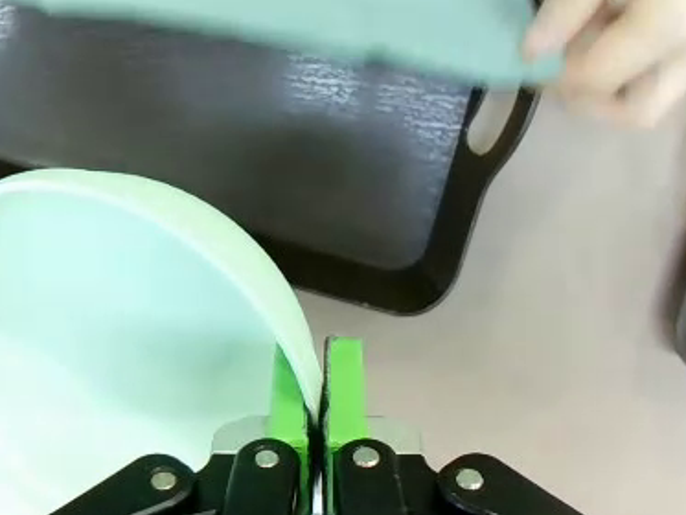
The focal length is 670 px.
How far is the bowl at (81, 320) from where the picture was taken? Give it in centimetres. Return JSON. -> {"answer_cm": 16.5}
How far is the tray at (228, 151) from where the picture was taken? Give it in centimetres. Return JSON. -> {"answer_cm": 39.2}
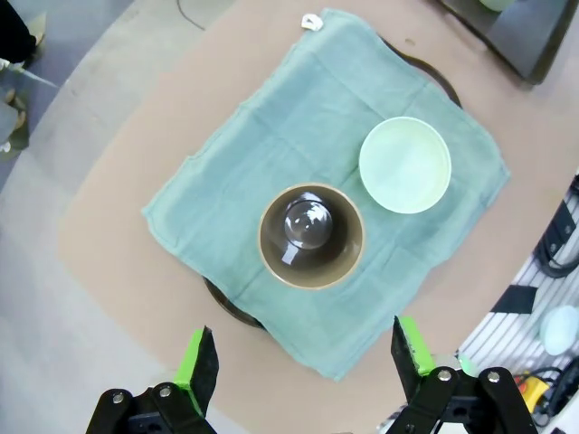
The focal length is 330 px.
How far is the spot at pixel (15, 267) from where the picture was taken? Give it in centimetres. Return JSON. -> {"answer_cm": 134.8}
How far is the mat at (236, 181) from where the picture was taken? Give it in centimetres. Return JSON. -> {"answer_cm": 41.5}
